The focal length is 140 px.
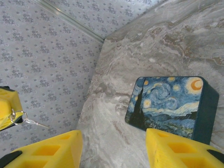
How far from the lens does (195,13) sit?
39.6cm

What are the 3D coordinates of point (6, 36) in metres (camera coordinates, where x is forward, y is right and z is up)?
(0.656, -0.516, 0.231)

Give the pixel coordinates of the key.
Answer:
(33,122)

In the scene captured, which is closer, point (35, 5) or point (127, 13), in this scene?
point (127, 13)

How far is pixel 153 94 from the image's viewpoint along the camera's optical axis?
315mm

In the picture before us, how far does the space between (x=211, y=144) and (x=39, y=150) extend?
304 millimetres

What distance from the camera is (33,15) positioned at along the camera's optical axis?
0.727 metres

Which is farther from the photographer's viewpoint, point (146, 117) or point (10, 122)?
point (146, 117)

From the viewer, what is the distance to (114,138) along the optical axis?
1.558 ft

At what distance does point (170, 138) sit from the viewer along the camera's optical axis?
75 millimetres

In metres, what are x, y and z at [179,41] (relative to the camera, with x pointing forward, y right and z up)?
(0.405, 0.200, 0.128)

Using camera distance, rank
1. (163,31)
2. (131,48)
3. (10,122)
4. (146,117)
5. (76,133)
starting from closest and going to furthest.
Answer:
(76,133) → (10,122) → (146,117) → (163,31) → (131,48)

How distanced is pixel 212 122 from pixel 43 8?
2.997 feet

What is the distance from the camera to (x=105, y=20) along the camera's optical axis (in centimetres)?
77.6

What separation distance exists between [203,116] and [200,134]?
0.030 meters

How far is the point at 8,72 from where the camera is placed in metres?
0.652

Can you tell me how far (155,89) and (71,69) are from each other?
0.630 m

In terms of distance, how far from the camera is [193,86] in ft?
0.810
